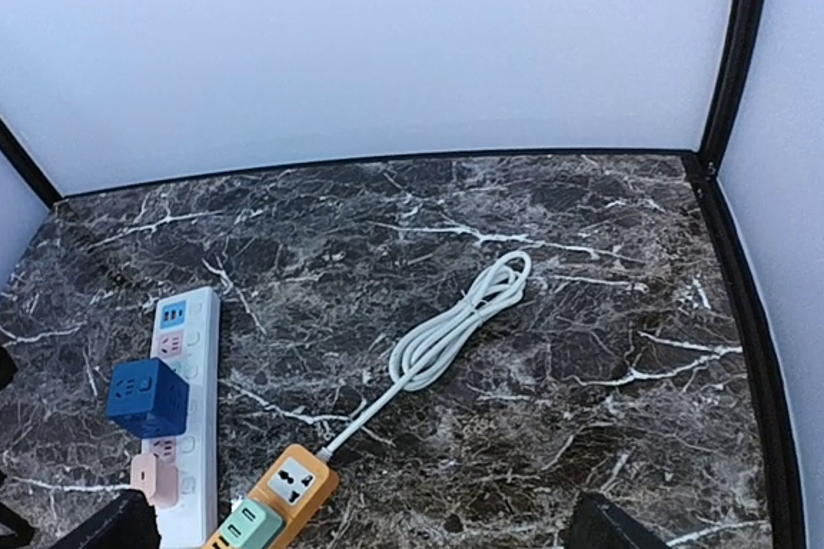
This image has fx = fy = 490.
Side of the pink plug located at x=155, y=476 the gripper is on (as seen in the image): right
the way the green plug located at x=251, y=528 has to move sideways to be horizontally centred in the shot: right.
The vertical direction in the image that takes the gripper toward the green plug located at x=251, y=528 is down.
